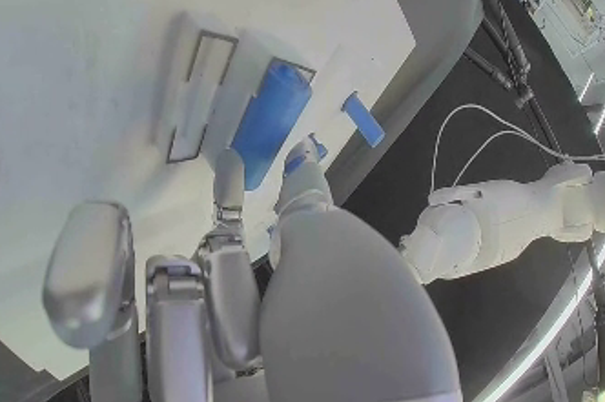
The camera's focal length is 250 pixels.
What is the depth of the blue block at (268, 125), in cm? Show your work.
True size ≈ 2.5 cm
Edges: (244, 112), (287, 135)
Size in the image = sqrt((287 - 244)^2 + (135 - 112)^2) = 49 px
Distance = focal length * true size / size in the image = 250 * 2.5 / 49 = 12.8 cm
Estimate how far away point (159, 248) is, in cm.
18.3
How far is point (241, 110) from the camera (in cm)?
11.7
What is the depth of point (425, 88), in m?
0.443
